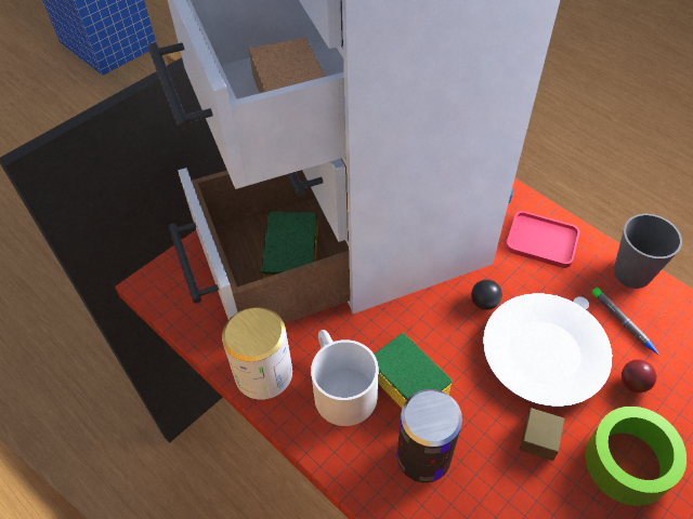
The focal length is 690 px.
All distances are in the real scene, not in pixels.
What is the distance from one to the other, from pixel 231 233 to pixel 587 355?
0.536 meters

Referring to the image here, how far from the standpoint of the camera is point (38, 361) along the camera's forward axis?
191.9 cm

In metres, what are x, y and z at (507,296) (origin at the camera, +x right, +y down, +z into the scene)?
(0.229, 0.053, 0.967)

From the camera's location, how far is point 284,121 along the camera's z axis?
0.664 metres

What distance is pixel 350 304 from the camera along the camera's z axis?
0.956 meters

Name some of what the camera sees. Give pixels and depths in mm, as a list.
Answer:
- can (428, 435): 720 mm
- marker (624, 319): 928 mm
- sponge (289, 241): 974 mm

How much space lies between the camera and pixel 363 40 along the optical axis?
0.605m

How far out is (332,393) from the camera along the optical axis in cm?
88.1

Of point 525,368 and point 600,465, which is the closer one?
point 600,465

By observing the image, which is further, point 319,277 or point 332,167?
point 319,277

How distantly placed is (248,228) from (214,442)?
91.2 centimetres

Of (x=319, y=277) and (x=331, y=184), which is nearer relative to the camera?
(x=331, y=184)

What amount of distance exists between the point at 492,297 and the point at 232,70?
0.443m

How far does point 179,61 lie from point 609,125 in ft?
5.958

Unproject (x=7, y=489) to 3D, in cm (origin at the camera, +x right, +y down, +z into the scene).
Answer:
(-33.0, 22.4, 69.1)

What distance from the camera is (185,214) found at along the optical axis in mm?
1306

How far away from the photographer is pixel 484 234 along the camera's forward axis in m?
0.929

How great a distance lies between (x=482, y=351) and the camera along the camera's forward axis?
3.004 feet
